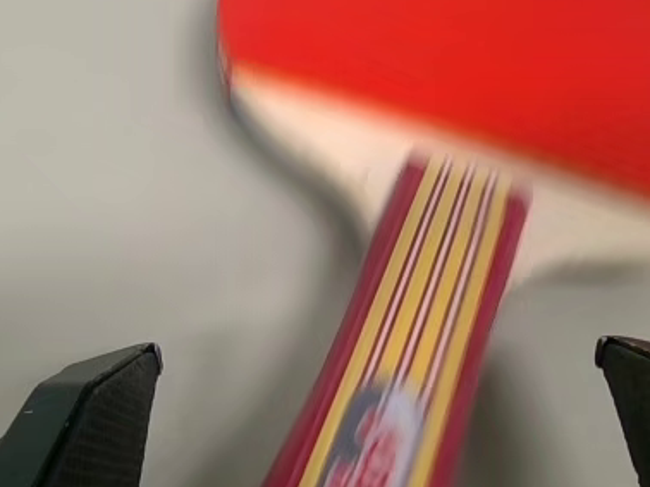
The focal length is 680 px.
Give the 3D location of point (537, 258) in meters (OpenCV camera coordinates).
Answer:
(0.044, 0.003, 0.142)

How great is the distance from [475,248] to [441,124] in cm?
4.0

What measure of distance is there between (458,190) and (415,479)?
6.5 cm

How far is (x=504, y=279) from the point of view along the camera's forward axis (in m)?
0.132

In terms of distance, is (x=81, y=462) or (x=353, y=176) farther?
(x=353, y=176)

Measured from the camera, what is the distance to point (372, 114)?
16.1 cm

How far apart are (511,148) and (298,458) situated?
0.092m

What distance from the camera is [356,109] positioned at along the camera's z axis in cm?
16.2

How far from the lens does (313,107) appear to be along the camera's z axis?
6.32 inches

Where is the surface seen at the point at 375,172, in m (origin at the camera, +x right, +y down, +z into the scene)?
(0.011, -0.015, 0.152)

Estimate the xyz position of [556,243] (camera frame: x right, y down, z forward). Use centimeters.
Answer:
(4.9, 0.0, 14.5)

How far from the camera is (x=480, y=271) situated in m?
0.131

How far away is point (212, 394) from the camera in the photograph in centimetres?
13.5

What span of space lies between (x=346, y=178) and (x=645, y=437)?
0.082 metres

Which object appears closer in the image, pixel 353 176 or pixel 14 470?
pixel 14 470

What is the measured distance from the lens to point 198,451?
0.415 feet

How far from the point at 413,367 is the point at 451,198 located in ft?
0.142

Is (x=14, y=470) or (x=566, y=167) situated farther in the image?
(x=566, y=167)

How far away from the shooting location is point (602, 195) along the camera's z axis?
6.06 inches

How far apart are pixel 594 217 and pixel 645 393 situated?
2.56 inches

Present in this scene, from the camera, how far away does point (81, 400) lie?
0.073 m
